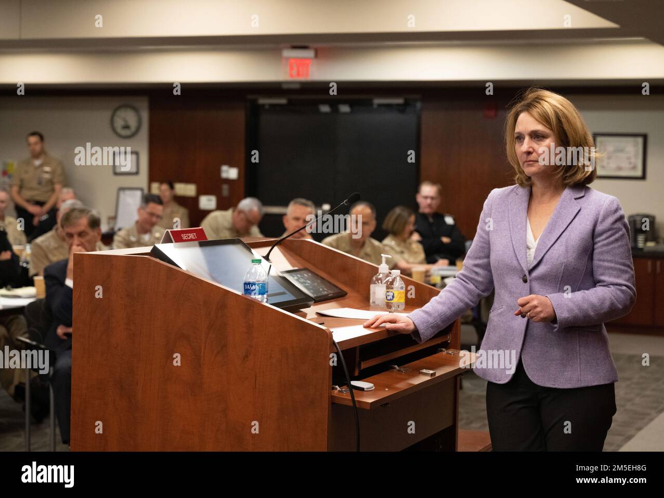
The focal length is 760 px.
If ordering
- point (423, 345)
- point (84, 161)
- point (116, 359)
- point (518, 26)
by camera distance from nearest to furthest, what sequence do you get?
point (116, 359)
point (423, 345)
point (518, 26)
point (84, 161)

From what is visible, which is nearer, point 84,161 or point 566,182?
point 566,182

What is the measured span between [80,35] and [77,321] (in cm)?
422

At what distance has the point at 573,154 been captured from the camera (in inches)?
77.1

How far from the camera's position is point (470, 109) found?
859 cm

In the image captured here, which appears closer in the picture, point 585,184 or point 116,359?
point 585,184

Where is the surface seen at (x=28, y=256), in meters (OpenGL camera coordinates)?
(-2.43, -0.06, -6.06)

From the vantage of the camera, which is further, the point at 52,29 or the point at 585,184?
the point at 52,29

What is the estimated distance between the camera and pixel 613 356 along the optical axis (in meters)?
6.89

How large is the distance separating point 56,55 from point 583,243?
26.4 feet

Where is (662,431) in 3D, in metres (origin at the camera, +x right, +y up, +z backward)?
(2.01, -1.11, -4.60)

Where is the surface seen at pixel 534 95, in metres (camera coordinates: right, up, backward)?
(0.54, 0.41, -2.01)

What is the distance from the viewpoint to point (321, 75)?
7914 mm

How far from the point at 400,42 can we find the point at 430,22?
6.89ft

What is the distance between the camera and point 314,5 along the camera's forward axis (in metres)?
5.70

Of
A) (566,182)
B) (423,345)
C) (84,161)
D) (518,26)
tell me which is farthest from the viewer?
(84,161)

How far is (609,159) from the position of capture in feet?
27.2

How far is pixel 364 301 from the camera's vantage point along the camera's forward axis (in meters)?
3.03

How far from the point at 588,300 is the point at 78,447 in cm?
166

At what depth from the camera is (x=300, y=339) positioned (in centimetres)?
213

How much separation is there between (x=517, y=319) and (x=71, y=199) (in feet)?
24.0

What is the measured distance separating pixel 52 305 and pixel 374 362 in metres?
1.94

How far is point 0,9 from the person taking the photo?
6.15 metres
